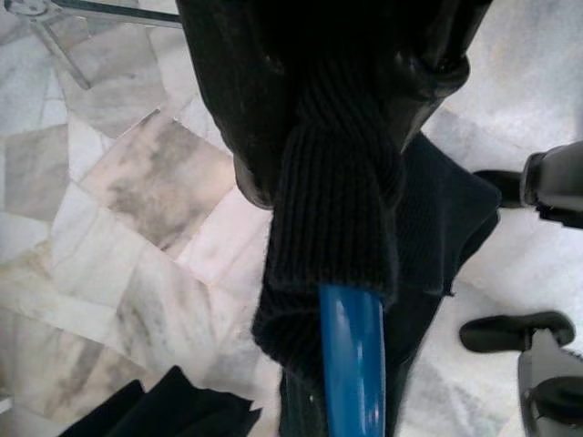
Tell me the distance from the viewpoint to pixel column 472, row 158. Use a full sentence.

Seen from the camera, pixel column 472, row 158 lies at a depth of 71 centimetres.

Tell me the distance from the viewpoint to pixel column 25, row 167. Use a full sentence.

Seen from the camera, pixel column 25, row 167 lies at a depth of 108 centimetres.

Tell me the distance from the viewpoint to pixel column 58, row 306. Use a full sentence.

Seen from the camera, pixel column 58, row 306 lies at a depth of 108 centimetres.

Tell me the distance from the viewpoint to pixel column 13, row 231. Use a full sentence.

Seen from the camera, pixel column 13, row 231 lies at a depth of 111 centimetres.

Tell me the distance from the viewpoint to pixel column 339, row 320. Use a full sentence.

Seen from the camera, pixel column 339, row 320 lies at a depth of 6 centimetres.

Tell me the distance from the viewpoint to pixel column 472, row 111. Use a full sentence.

Seen from the camera, pixel column 472, row 111 lies at a depth of 71 centimetres.

